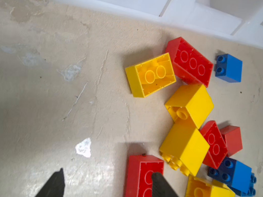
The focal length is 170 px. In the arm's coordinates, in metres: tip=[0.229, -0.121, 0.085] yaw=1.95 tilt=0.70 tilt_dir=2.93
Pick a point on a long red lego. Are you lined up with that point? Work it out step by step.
Long red lego: pixel (139, 193)
Going straight down, the gripper lands at: (73, 151)
Gap right in the picture ≈ 0.060 m
Gap up in the picture ≈ -0.040 m
Picture right, in the arm's axes = (cos(yaw), sin(yaw)) = (cos(1.95), sin(1.95)) = (-0.370, 0.929)
Picture up, in the arm's axes = (-sin(yaw), cos(yaw)) = (-0.929, -0.370)
Move = gap right × picture right + gap up × picture up = 0.060 × (-0.370, 0.929) + (-0.040) × (-0.929, -0.370) = (0.015, 0.071) m
Goal = tip + move = (0.229, -0.121) + (0.015, 0.071) = (0.244, -0.050) m
Length of the move = √(0.015² + 0.071²) = 0.073 m
Lined up (within 0.02 m)? 0.073 ≥ 0.02, so no
